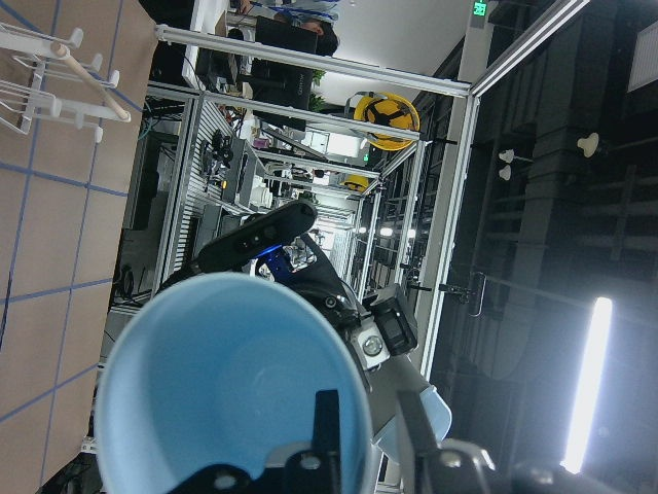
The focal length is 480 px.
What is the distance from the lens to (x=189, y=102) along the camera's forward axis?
6.483ft

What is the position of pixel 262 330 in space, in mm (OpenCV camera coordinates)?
(-28, 33, 191)

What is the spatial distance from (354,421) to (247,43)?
138.1cm

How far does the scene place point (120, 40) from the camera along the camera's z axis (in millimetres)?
1136

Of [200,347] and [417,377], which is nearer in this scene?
[200,347]

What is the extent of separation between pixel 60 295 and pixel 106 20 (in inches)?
24.42

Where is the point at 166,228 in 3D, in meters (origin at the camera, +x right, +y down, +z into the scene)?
(-0.676, -0.081, 1.945)

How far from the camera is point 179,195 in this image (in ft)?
6.366

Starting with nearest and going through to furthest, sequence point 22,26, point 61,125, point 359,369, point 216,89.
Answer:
point 359,369 < point 22,26 < point 61,125 < point 216,89

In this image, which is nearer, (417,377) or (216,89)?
(417,377)

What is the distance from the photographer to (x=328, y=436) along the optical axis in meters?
0.127

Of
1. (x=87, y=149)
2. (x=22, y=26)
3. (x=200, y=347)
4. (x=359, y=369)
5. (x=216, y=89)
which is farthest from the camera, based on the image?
(x=216, y=89)

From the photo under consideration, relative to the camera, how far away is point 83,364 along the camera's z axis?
124.6cm

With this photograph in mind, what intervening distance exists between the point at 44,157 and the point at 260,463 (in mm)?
928

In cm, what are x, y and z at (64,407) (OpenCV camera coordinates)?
(-66.0, 39.0, 117.3)

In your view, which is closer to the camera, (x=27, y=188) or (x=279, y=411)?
(x=279, y=411)

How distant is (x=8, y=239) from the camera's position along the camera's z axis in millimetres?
844

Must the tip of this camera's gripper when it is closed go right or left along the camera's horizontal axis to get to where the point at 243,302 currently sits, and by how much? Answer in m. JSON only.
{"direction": "left", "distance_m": 0.044}

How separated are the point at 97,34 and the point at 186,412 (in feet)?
3.567

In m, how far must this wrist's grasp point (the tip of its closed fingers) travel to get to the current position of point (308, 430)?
0.047

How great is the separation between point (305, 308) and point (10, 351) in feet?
3.192

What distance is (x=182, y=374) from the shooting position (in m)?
0.181

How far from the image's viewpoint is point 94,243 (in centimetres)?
118.6

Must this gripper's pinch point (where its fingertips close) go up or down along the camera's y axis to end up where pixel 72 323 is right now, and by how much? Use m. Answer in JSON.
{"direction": "down", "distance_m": 0.122}

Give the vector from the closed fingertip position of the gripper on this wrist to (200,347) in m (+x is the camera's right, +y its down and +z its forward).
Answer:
(-0.062, -0.020, 0.021)

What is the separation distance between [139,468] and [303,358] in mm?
72

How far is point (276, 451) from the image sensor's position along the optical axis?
12.9 cm
